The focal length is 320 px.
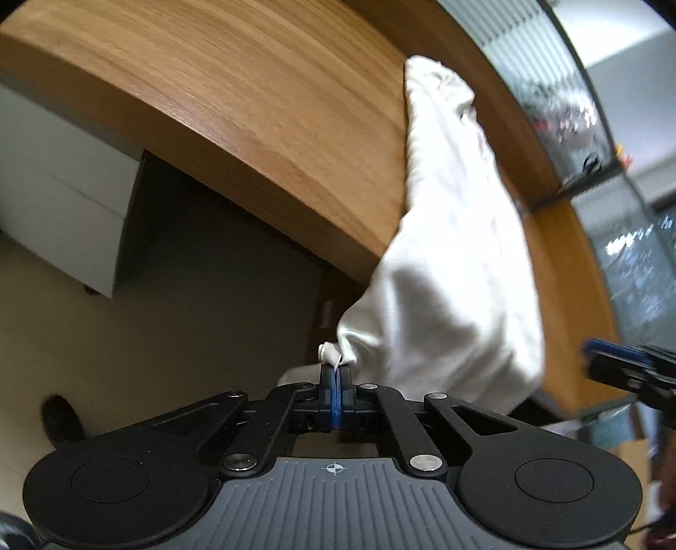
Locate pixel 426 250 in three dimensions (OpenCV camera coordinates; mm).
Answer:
(48, -20, 165)

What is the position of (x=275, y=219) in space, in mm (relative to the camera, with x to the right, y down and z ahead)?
(-26, -29, 131)

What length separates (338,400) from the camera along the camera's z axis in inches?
3.96

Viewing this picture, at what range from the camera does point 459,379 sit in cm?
20.6

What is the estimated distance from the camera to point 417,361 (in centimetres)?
17.9

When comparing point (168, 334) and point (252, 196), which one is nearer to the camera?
point (252, 196)

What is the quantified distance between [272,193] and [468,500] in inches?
4.72

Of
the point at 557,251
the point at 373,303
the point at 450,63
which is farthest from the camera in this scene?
the point at 557,251

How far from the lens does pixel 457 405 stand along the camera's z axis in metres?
0.085

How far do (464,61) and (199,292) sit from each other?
2.754 feet

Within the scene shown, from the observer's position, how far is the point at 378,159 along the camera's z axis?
0.620ft

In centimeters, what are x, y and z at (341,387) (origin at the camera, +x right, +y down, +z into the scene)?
(0.2, 3.5, 10.8)

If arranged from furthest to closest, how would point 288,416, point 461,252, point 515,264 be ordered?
point 515,264 → point 461,252 → point 288,416

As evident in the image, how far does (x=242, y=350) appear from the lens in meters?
0.816

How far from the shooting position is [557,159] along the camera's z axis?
0.609 m

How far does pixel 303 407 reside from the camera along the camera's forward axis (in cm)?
9.4

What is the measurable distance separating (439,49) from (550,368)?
596 mm

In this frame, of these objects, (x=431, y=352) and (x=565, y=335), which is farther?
(x=565, y=335)

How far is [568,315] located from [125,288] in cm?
104.1

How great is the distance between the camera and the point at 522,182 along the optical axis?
69.0 centimetres

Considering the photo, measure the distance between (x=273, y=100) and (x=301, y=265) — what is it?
3.015ft

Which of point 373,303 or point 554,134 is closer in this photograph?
point 373,303

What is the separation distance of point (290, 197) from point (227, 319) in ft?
2.474
